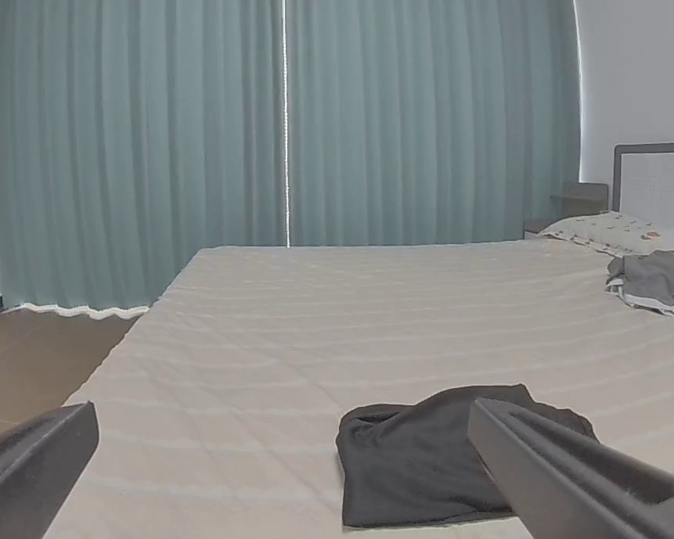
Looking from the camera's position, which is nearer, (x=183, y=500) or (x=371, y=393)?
(x=183, y=500)

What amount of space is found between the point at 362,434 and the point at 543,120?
86.80 inches

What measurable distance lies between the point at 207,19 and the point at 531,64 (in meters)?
1.75

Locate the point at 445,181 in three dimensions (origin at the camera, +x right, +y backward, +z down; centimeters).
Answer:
(57.0, -206.2, -44.3)

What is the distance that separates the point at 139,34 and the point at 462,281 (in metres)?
1.84

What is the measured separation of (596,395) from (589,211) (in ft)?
5.88

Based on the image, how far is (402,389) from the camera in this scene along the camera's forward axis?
24.37 inches

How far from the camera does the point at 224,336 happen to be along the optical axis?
781mm

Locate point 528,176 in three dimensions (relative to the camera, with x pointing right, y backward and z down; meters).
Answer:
(1.075, -2.138, -0.489)

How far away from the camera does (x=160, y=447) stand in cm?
43.8

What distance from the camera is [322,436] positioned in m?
0.50

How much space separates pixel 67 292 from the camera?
193.2 cm

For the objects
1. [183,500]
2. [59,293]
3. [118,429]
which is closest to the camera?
[183,500]

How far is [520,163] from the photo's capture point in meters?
2.11

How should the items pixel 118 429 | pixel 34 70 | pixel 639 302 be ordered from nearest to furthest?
pixel 118 429
pixel 639 302
pixel 34 70

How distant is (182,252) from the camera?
1.96 metres

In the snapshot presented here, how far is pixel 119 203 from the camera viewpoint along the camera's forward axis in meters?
1.85

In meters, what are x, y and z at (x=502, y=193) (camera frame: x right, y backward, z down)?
(0.905, -2.133, -0.393)

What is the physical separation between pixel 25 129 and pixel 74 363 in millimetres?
1268

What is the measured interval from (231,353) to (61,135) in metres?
1.77

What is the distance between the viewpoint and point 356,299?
1048mm

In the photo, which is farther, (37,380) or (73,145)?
(73,145)

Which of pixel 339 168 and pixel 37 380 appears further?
pixel 339 168
